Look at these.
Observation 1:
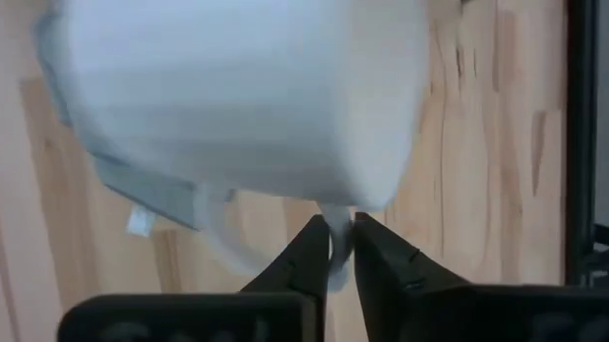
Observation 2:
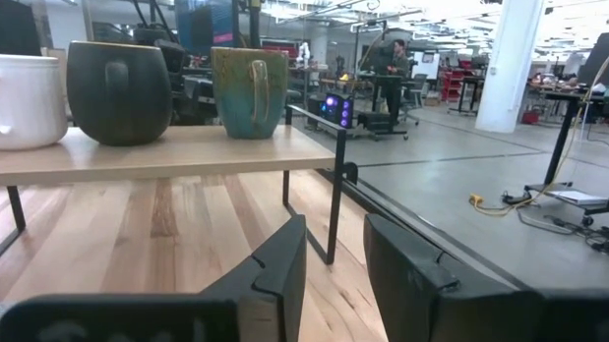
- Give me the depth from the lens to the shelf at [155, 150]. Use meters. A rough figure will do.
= 0.35
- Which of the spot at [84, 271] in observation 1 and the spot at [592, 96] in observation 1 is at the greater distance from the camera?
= spot at [592, 96] in observation 1
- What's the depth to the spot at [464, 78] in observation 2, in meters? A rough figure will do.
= 5.44
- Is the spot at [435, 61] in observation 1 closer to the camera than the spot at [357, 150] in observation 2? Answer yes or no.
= yes
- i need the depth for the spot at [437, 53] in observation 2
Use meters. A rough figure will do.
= 5.08
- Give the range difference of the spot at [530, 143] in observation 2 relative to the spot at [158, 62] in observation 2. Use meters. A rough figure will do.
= 4.39
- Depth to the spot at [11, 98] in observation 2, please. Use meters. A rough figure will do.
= 0.30
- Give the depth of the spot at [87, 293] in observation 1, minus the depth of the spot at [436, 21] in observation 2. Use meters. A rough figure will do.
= -4.45
